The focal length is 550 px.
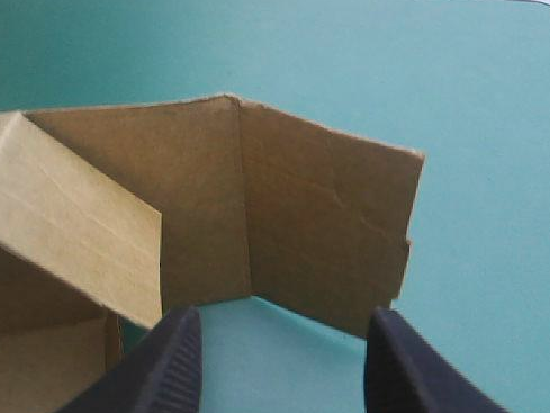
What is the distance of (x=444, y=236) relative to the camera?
1.467 ft

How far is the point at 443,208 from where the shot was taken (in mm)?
459

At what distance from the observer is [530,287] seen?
0.43 m

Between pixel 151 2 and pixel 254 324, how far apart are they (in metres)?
0.34

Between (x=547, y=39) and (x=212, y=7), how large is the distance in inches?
13.18

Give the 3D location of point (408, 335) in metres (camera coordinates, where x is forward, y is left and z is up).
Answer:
(0.105, -0.025, -0.024)

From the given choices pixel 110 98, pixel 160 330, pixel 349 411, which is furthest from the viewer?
pixel 110 98

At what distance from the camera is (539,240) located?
0.45 m

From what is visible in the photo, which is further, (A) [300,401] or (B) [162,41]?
(B) [162,41]

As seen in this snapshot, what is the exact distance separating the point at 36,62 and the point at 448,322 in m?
0.42

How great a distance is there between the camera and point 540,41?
1.809 feet

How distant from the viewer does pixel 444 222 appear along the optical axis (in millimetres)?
453

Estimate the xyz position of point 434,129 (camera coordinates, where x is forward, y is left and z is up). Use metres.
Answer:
(0.497, -0.143, 0.069)

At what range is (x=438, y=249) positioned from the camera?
0.44 m

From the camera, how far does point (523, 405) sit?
15.16 inches

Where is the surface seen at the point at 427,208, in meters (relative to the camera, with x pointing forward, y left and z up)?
(0.459, -0.126, -0.002)

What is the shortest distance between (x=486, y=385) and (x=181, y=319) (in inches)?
13.46

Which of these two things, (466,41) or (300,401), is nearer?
(300,401)

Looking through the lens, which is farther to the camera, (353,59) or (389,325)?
(353,59)

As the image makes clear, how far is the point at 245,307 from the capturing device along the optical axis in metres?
0.41

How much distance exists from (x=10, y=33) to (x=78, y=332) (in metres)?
0.31

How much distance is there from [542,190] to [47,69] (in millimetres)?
450

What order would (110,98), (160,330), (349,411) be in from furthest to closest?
(110,98), (349,411), (160,330)
